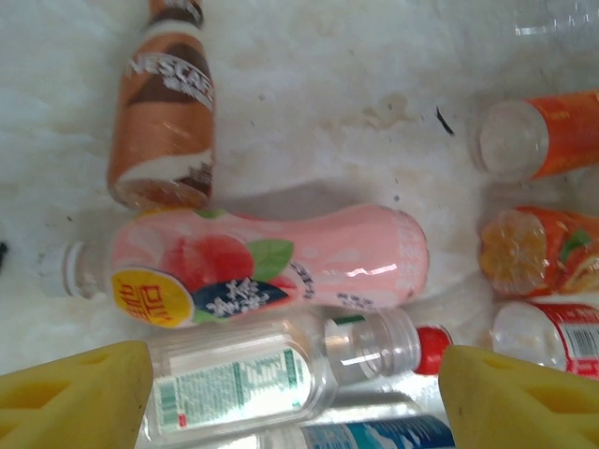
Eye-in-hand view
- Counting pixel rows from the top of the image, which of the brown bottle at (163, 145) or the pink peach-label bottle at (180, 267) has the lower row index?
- the brown bottle
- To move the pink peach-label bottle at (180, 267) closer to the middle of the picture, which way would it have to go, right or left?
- right
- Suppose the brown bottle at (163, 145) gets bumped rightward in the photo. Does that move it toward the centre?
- yes
